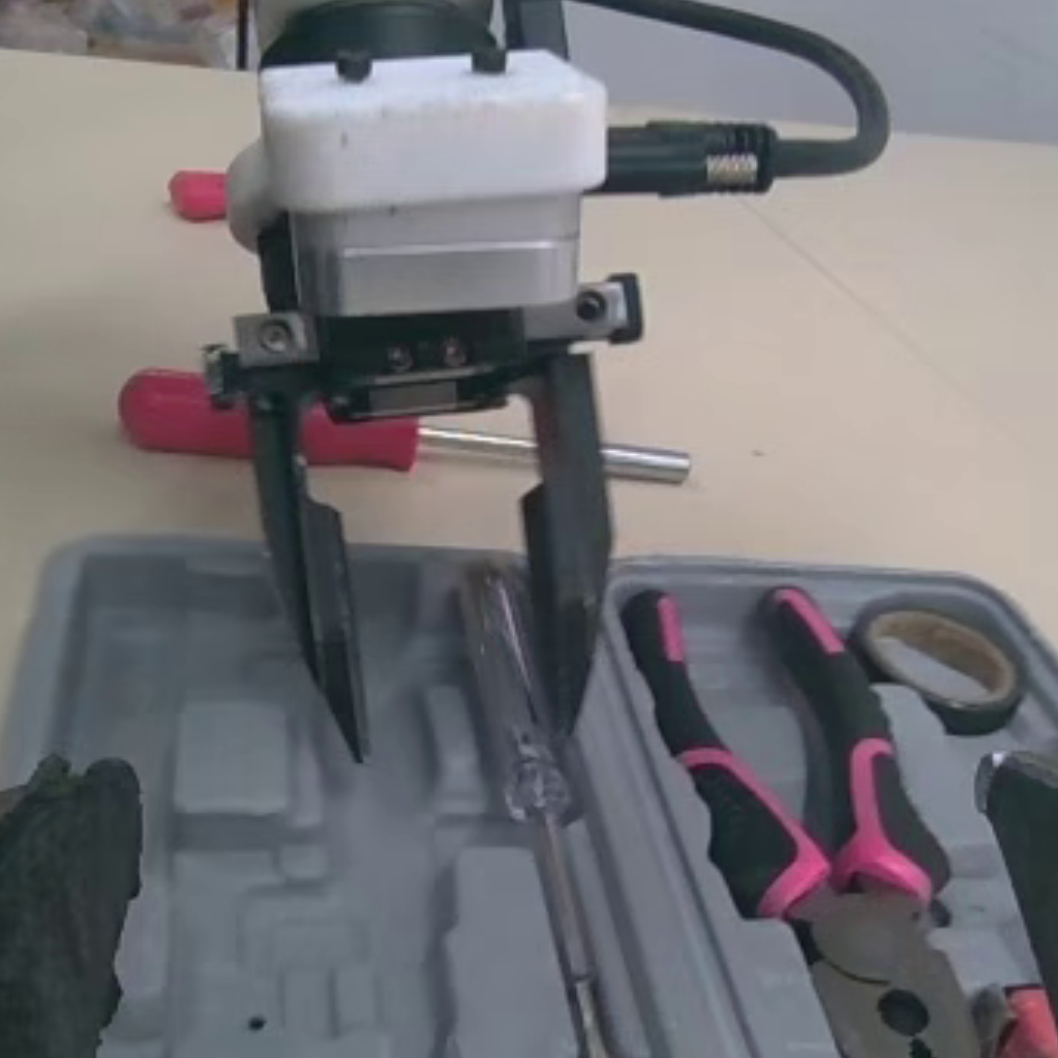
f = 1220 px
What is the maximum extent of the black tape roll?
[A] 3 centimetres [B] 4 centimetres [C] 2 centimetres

[B] 4 centimetres

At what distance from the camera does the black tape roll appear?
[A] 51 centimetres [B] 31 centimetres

[B] 31 centimetres

